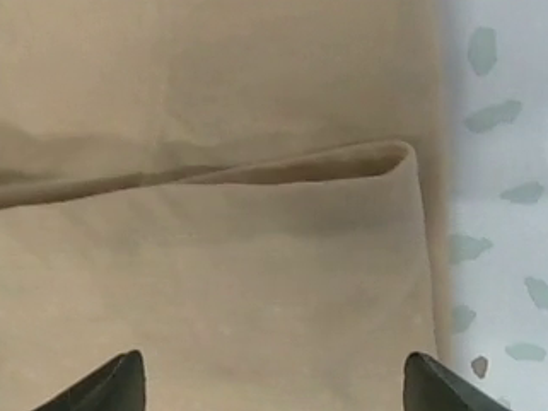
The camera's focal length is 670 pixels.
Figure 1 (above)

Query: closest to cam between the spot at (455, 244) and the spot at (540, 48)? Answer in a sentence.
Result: The spot at (540, 48) is closer.
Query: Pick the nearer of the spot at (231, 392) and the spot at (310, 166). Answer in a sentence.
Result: It's the spot at (310, 166).
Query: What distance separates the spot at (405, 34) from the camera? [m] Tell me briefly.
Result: Looks like 0.170 m.
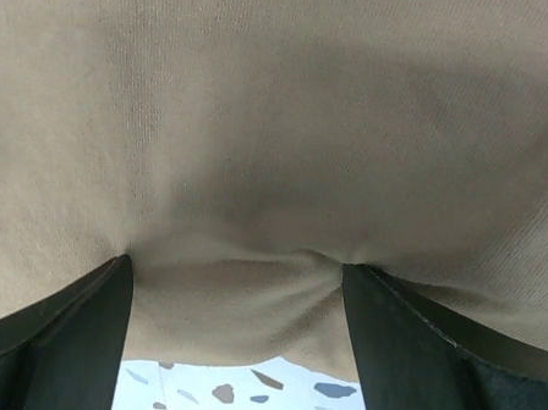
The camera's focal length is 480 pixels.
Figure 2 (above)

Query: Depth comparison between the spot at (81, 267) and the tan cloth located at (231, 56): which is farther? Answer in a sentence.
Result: The farther one is the spot at (81, 267).
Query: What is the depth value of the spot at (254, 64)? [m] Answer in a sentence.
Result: It's roughly 0.106 m from the lens.
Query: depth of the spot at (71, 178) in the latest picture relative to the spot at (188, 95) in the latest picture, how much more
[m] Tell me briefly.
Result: 0.022 m more distance.
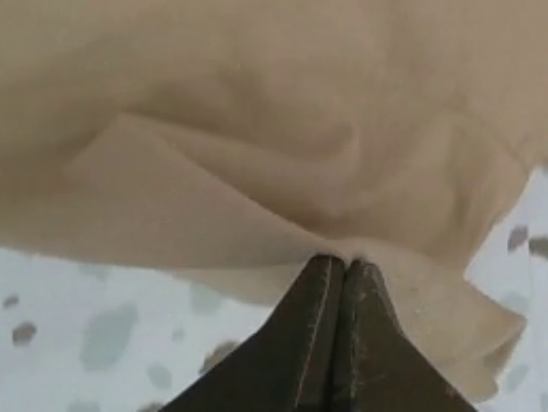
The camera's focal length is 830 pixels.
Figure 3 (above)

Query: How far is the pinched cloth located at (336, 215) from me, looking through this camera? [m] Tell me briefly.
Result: 0.272 m, roughly.
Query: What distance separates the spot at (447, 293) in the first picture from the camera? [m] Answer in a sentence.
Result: The spot at (447, 293) in the first picture sits about 0.200 m away.
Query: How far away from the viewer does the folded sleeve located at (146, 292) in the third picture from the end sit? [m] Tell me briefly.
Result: Approximately 0.210 m.
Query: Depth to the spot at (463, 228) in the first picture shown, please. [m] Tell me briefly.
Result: Maybe 0.190 m.
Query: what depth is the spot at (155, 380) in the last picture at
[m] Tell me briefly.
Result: 0.298 m from the camera.
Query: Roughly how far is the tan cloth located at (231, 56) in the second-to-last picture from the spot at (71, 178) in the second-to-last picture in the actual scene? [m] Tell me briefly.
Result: Close to 0.062 m.
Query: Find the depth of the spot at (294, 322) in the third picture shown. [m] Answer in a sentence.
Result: Its depth is about 0.112 m.
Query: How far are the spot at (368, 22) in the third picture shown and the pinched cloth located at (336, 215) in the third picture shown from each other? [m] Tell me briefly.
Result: Looks like 0.064 m.
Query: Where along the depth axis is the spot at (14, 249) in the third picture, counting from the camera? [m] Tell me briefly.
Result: About 0.264 m from the camera.
